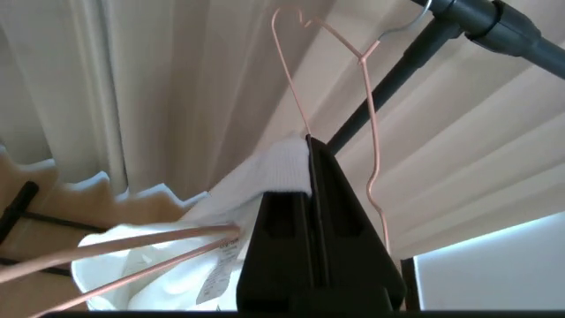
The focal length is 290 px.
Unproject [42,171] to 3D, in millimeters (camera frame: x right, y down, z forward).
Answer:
(-909, 43, 1092)

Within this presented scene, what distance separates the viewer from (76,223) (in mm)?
1051

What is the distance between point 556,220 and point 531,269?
17.3cm

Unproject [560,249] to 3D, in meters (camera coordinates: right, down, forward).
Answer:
(0.833, 0.262, 0.829)

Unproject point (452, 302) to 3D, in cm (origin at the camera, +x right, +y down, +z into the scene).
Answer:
(67.9, 55.4, 109.8)

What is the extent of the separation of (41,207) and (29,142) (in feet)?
0.785

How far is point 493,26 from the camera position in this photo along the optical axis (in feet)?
0.723

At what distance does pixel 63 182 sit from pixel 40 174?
0.086 meters

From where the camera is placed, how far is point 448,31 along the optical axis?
23.5cm

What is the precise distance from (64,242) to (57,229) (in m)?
0.055

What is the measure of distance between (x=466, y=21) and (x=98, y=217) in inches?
49.24

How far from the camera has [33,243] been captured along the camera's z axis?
0.971 meters

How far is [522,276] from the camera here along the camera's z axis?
902 mm

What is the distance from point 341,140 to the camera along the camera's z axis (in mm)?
364

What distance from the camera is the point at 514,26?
221mm

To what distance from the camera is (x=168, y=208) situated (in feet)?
3.943

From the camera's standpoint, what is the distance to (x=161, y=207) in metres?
1.195

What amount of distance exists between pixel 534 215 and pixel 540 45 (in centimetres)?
88.2
